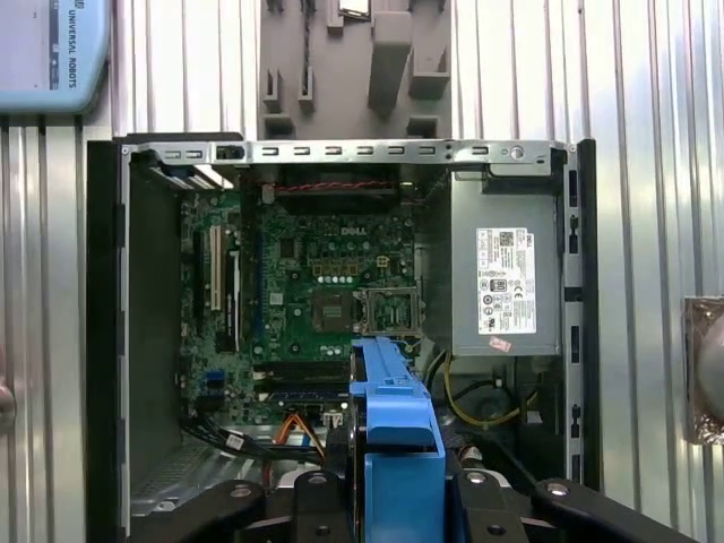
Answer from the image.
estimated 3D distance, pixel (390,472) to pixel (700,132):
57.1 centimetres
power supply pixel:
(505,283)
